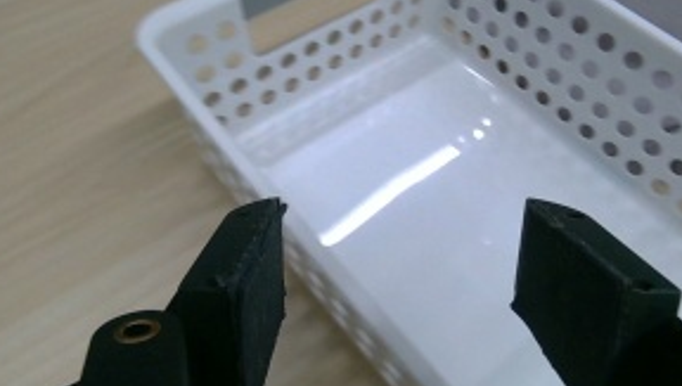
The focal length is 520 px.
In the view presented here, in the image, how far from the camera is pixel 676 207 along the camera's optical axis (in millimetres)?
232

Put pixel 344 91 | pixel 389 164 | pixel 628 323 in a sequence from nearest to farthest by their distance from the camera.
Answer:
1. pixel 628 323
2. pixel 389 164
3. pixel 344 91

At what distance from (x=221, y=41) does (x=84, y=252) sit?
0.357ft

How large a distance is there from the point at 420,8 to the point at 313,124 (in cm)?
9.1

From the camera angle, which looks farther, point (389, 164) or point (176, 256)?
point (389, 164)

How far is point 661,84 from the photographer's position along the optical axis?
21.0cm

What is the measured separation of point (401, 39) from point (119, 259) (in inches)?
7.48

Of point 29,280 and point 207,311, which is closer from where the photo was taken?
point 207,311

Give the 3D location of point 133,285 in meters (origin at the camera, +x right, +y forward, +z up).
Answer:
(-0.087, 0.218, -0.039)

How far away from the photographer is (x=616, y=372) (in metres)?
0.074

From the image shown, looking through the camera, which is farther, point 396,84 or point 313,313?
point 396,84

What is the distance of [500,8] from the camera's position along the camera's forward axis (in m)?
0.261

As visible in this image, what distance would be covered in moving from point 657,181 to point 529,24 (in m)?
0.096

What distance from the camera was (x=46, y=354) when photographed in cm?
20.2

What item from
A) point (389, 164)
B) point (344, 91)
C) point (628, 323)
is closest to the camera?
point (628, 323)

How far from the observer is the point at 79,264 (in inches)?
8.79

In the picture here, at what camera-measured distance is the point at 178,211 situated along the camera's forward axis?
0.781ft

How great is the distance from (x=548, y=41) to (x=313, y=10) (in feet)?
0.466

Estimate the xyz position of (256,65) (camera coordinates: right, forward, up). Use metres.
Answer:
(-0.037, 0.230, 0.056)

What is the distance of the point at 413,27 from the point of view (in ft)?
0.971

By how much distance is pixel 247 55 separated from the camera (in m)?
0.226

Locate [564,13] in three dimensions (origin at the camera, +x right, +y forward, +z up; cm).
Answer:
(10.1, 22.9, 8.1)
